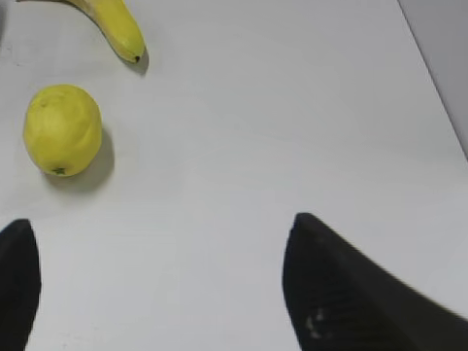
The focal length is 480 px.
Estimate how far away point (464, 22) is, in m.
0.435
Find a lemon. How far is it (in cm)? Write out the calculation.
Position in the image: (61, 129)
Edges: (63, 84), (63, 177)
Size in pixels = 177 - 84 = 93 px
Real size ~ 7.6 cm
Distance = focal length * real size / size in pixels = 480 * 7.6 / 93 = 39.2 cm
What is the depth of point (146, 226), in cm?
37.3
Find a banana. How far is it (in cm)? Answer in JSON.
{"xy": [90, 5], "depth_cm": 49.6}
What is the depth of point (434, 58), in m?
0.469
